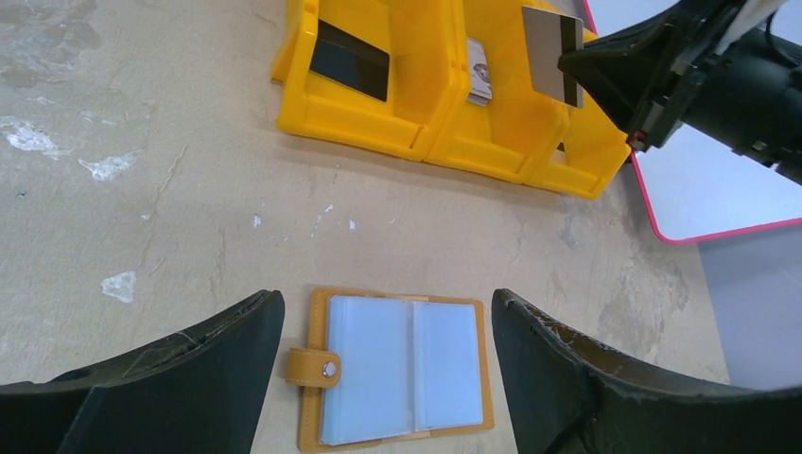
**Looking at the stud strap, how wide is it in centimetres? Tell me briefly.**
That'd be about 2.3 cm.

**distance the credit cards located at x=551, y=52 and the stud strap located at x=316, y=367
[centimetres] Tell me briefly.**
It's about 28.7 cm.

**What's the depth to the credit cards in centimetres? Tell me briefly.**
The credit cards sit about 31.5 cm away.

